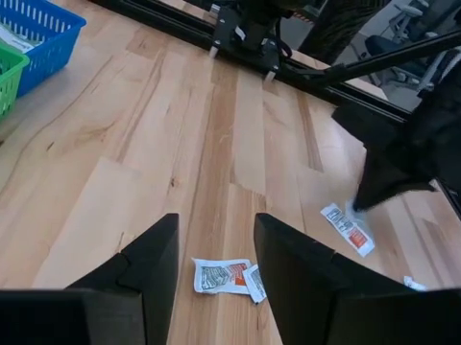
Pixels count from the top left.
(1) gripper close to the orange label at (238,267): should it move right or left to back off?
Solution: Left.
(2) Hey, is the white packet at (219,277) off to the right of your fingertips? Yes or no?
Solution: Yes.
